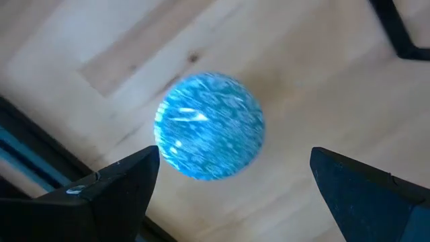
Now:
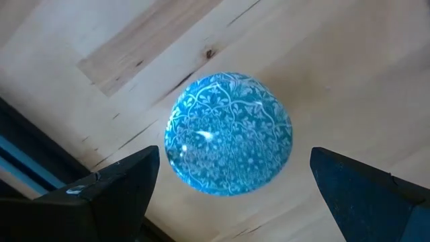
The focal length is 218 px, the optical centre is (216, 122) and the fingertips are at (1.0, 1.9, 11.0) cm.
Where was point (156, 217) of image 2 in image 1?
[152, 212]
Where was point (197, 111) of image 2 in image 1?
[183, 103]
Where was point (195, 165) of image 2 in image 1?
[182, 151]
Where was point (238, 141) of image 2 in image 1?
[218, 128]
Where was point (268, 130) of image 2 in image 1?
[243, 117]
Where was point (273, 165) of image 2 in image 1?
[249, 148]
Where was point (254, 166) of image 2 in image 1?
[234, 150]
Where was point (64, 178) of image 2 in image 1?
[69, 174]
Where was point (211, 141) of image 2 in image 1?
[195, 129]
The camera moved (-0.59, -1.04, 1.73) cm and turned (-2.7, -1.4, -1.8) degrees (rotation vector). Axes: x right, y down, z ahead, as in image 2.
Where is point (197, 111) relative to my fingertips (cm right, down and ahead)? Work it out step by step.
Match in image 1: (183, 103)
Lens distortion: small
Corrected for the turn = (183, 103) rotated by (2.7, 1.4, 1.8) degrees = (189, 92)
Disparity in y = 92 - 111 = -19 px
Pixels from centre = 92 - 122 = -30 px
Depth = (focal length · move down - pixels from centre · move ahead) / disparity = (218 · (-1.04) - (-30) · 1.73) / (-19) = (-226.72 - (-51.9)) / (-19) = -174.82 / (-19) = 9.2 cm
Right of the camera = (x - centre x) · depth / focal length = (197 - 216) · 9.2 / 218 = -0.8 cm
Down from the camera = (y - centre y) · depth / focal length = (111 - 122) · 9.2 / 218 = -0.5 cm
Offset = (right, down, depth) - fingertips = (-0.8, -0.5, 9.2) - (1.0, 1.9, 11.0) = (-1.8, -2.4, -1.8) cm
If I closed now, would that point be between the fingertips? no
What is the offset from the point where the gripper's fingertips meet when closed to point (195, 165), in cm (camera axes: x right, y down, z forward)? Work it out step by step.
Match in image 1: (182, 151)
Lens distortion: small
Corrected for the turn = (182, 151) rotated by (2.7, 1.4, 1.8) degrees = (187, 140)
Disparity in y = 140 - 165 = -25 px
Pixels from centre = 140 - 122 = 18 px
Depth = (focal length · move down - pixels from centre · move ahead) / disparity = (218 · (-1.04) - 18 · 1.73) / (-25) = (-226.72 - 31.14) / (-25) = -257.86 / (-25) = 10.3 cm
Right of the camera = (x - centre x) · depth / focal length = (195 - 216) · 10.3 / 218 = -1.0 cm
Down from the camera = (y - centre y) · depth / focal length = (165 - 122) · 10.3 / 218 = 2.0 cm
Offset = (right, down, depth) - fingertips = (-1.0, 2.0, 10.3) - (1.0, 1.9, 11.0) = (-2.0, 0.1, -0.7) cm
If I closed now, would that point be between the fingertips? maybe
